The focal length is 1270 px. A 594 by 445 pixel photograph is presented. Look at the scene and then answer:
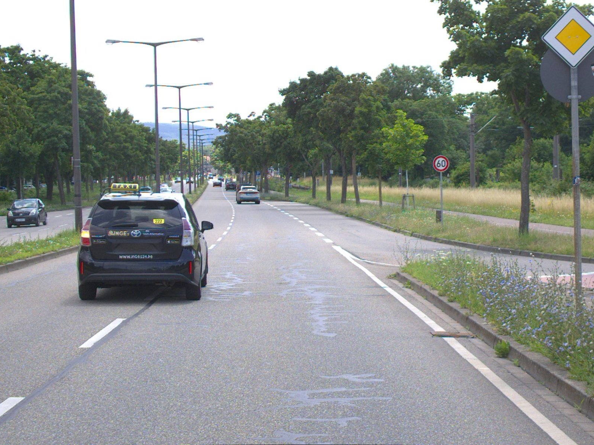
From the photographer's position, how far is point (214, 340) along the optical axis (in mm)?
13634

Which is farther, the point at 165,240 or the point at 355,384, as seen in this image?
the point at 165,240

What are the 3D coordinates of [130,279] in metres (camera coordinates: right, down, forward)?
(-2.21, 0.75, 16.91)

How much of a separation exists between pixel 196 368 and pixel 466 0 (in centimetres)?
2990

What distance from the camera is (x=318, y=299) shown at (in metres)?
19.0

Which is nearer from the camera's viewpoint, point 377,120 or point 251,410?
point 251,410

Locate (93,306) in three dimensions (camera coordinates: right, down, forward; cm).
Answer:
(-280, 114, 1750)

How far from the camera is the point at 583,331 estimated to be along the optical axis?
33.3 feet

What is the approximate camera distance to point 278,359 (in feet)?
39.4

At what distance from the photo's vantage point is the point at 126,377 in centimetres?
1078

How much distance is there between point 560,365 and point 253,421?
3.09 metres

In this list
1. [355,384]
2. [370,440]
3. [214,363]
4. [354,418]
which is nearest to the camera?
[370,440]

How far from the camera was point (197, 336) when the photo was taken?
14076 mm

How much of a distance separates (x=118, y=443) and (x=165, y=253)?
904 centimetres

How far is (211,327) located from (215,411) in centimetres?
571

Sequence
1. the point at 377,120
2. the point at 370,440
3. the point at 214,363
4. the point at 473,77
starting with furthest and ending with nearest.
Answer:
the point at 377,120
the point at 473,77
the point at 214,363
the point at 370,440

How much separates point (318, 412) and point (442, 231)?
37945 mm

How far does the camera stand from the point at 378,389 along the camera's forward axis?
33.6ft

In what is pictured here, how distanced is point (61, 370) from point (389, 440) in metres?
4.12

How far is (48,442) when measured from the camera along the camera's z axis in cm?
797

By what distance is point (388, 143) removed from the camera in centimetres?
7563

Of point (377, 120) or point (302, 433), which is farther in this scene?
point (377, 120)

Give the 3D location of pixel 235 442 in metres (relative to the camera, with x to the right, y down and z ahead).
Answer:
(-0.38, 1.37, 7.98)
